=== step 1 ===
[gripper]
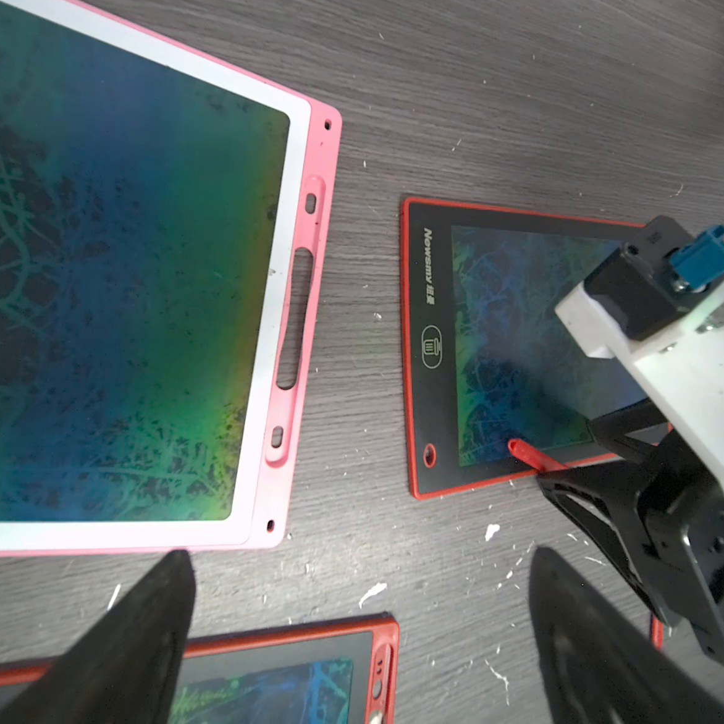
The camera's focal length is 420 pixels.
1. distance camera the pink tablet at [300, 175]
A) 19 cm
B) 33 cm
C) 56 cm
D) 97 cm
A
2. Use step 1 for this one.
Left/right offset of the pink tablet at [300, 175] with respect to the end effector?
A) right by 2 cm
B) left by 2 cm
B
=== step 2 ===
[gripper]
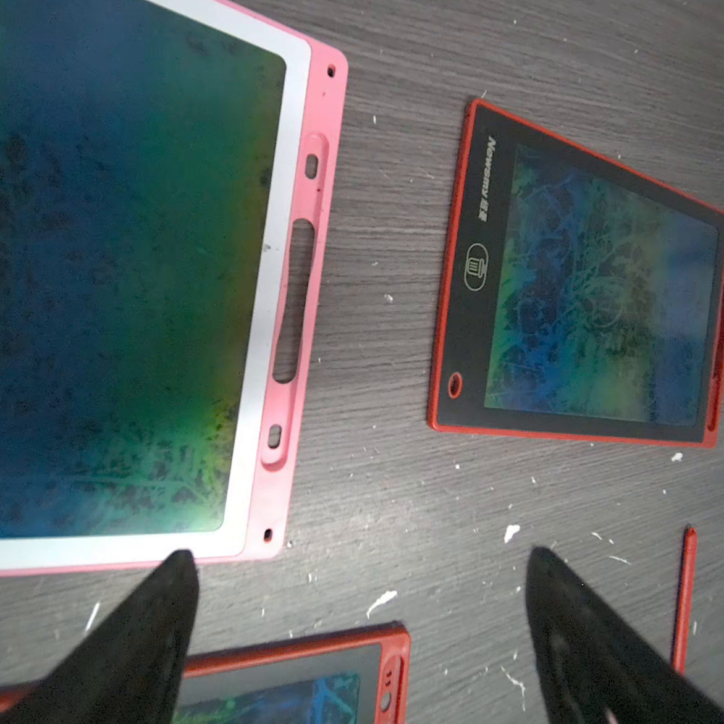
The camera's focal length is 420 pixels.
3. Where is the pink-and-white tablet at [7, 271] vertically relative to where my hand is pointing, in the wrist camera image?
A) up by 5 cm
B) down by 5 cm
A
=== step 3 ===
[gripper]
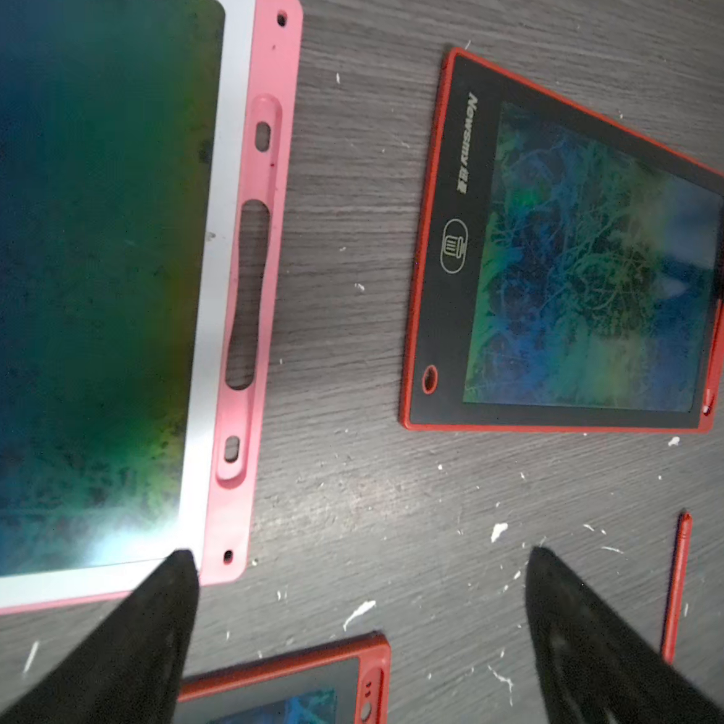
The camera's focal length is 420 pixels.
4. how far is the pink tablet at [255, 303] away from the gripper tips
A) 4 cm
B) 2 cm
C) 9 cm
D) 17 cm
C
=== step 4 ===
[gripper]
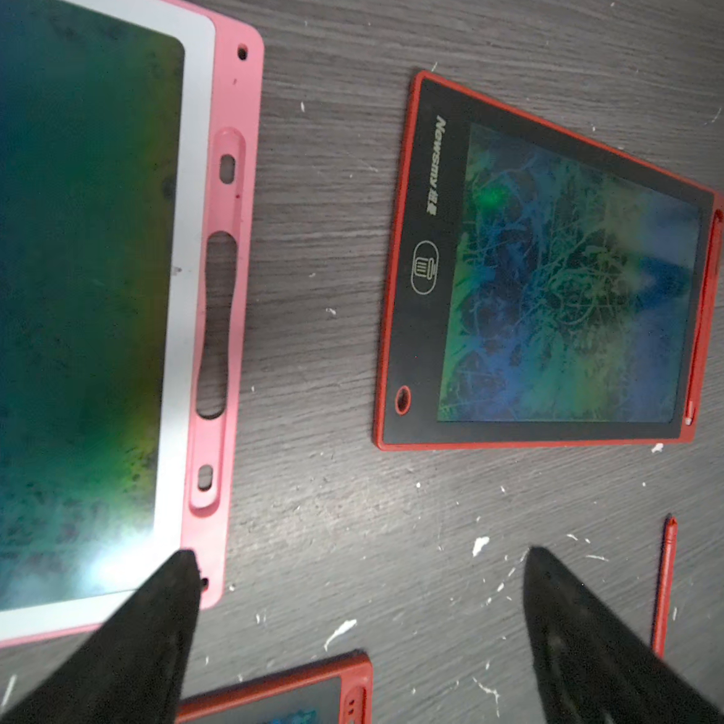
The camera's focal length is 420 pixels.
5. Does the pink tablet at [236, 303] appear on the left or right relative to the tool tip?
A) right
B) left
B
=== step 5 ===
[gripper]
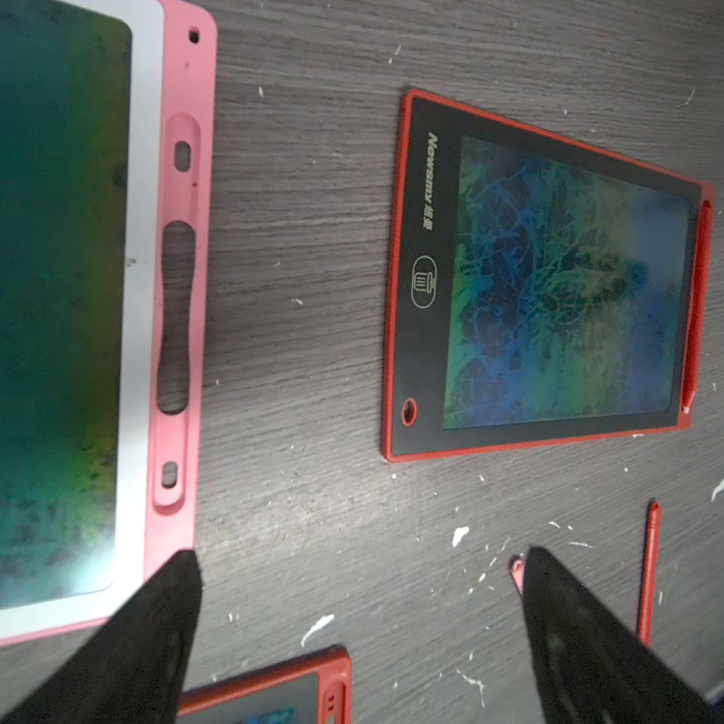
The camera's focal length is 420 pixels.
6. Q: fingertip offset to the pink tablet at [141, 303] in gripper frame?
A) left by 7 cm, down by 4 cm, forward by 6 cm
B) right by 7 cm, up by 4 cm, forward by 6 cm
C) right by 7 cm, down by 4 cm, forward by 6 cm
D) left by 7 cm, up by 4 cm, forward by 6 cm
D
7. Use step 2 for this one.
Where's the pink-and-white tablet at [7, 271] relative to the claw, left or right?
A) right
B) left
B
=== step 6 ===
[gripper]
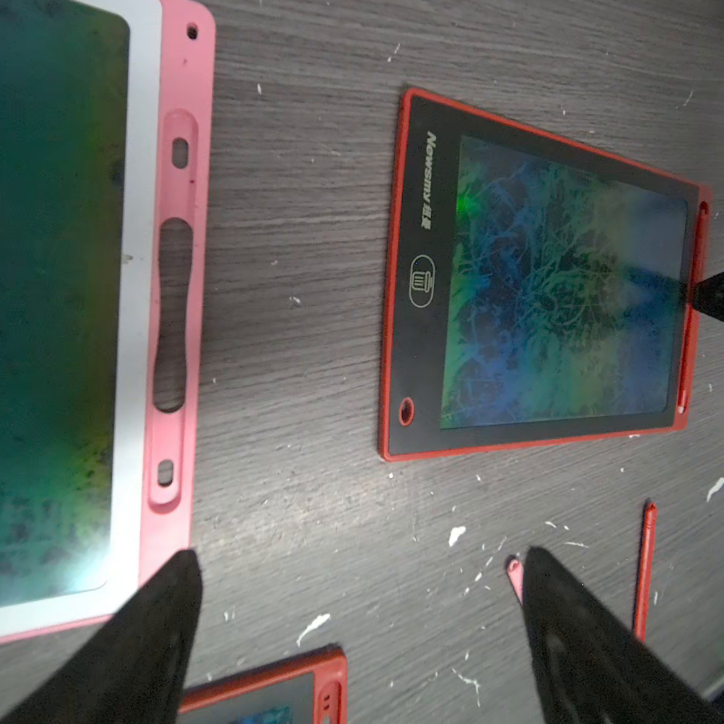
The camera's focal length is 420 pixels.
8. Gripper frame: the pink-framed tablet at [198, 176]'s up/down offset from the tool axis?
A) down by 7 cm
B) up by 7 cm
B
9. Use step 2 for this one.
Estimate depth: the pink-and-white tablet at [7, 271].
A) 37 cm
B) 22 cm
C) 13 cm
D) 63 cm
C
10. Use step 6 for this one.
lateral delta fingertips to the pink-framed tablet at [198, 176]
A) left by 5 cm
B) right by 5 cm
A
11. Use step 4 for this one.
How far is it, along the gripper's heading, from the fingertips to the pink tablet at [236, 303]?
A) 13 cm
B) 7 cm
B
